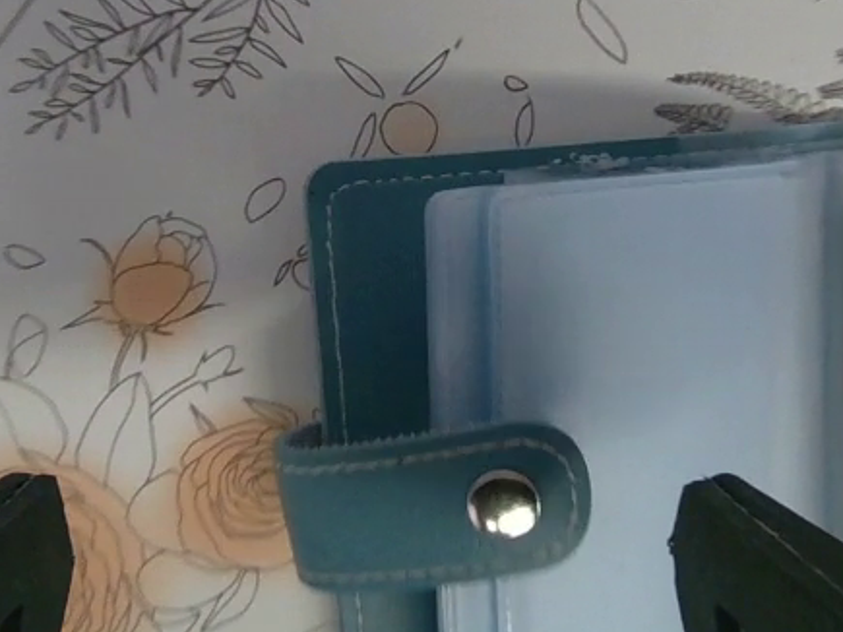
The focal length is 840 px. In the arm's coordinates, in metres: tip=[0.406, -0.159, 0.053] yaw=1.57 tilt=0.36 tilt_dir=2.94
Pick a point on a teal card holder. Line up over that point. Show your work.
Teal card holder: pixel (479, 258)
Spot straight below the gripper: (366, 461)
Error right in the picture ≈ 0.016 m
Error up in the picture ≈ 0.027 m
Picture right, in the arm's axes = (cos(yaw), sin(yaw)) = (cos(1.57), sin(1.57)) = (0.001, 1.000)
Picture up, in the arm's axes = (-sin(yaw), cos(yaw)) = (-1.000, 0.001)
Move = error right × picture right + error up × picture up = 0.016 × (0.001, 1.000) + 0.027 × (-1.000, 0.001) = (-0.027, 0.016) m
Target = tip + move = (0.406, -0.159) + (-0.027, 0.016) = (0.379, -0.143) m
Length of the move = √((-0.027)² + 0.016²) = 0.031 m
Lined up before moving (within 0.02 m)? 0.031 ≥ 0.02, so no
